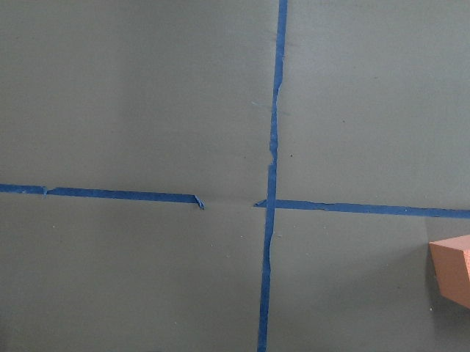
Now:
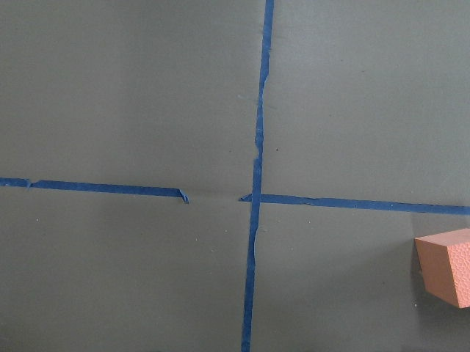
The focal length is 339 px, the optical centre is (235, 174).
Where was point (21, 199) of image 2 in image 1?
[37, 206]
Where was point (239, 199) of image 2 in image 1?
[254, 204]
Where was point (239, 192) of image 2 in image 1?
[254, 198]
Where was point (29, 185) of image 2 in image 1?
[46, 193]
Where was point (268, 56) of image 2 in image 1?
[281, 63]
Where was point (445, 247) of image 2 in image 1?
[461, 251]
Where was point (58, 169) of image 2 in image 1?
[74, 176]
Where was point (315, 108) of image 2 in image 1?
[328, 114]
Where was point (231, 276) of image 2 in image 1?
[247, 281]
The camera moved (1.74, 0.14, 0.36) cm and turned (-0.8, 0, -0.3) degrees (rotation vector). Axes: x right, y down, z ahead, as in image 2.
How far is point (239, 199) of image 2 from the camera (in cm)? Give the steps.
In image 1: (254, 204)
Lens distortion: small
Without the rotation = (254, 204) rotated by (0.8, 0, 0.3) degrees = (254, 199)
Disparity in x = 254 - 239 = 15 px
Pixels from centre = 254 - 235 = 19 px
Depth = (focal length × move right - pixels from centre × move ahead) / disparity = (339 × 1.74 - 19 × 0.36) / 15 = (589.86 - 6.84) / 15 = 583.02 / 15 = 38.9 cm
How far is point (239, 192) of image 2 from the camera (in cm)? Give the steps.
In image 1: (254, 198)
Lens distortion: small
Without the rotation = (254, 198) rotated by (0.8, 0, 0.3) degrees = (254, 193)
Disparity in x = 254 - 239 = 15 px
Pixels from centre = 254 - 235 = 19 px
Depth = (focal length × move right - pixels from centre × move ahead) / disparity = (339 × 1.74 - 19 × 0.36) / 15 = (589.86 - 6.84) / 15 = 583.02 / 15 = 38.9 cm
